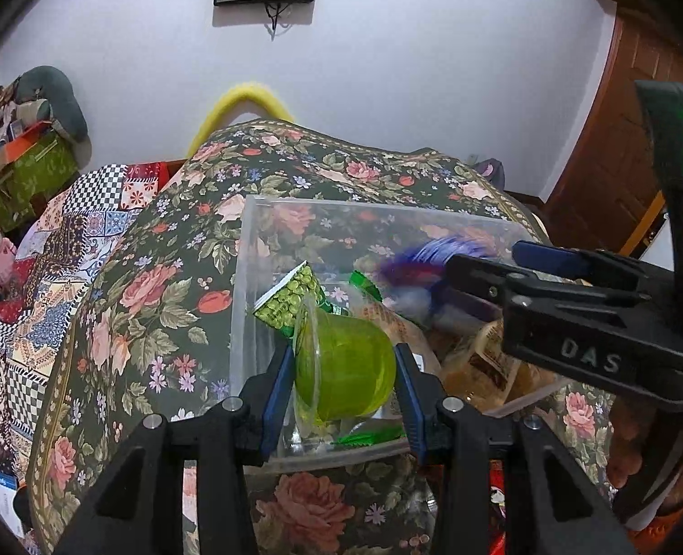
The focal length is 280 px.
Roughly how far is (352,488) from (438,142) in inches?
63.22

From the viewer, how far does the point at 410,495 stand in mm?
133

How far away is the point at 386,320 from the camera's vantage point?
158mm

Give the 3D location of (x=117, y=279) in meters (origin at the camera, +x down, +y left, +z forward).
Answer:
(0.001, 0.243, 0.229)

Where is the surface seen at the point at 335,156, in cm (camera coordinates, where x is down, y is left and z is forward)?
(-21.2, 1.1, 45.6)

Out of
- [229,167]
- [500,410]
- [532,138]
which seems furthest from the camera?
[532,138]

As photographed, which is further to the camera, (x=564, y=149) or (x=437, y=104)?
(x=564, y=149)

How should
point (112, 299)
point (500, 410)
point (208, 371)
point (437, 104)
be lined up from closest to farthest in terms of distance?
point (500, 410) → point (208, 371) → point (112, 299) → point (437, 104)

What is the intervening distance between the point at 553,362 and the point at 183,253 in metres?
0.277

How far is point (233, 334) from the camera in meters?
0.111

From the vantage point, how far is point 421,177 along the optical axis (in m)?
0.466

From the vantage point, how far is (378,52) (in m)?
0.938

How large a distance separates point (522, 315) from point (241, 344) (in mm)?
107

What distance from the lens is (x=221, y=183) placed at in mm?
326

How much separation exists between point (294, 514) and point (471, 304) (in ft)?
0.560

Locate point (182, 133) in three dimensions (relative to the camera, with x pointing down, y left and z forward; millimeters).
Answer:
(-676, 749, 1025)

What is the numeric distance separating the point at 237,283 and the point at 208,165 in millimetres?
317

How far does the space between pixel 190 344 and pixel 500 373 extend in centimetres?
20.7

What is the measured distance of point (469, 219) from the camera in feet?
0.711

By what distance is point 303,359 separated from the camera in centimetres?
10.0

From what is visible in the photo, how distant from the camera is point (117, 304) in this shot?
0.635ft

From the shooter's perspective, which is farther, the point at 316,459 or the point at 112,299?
the point at 112,299
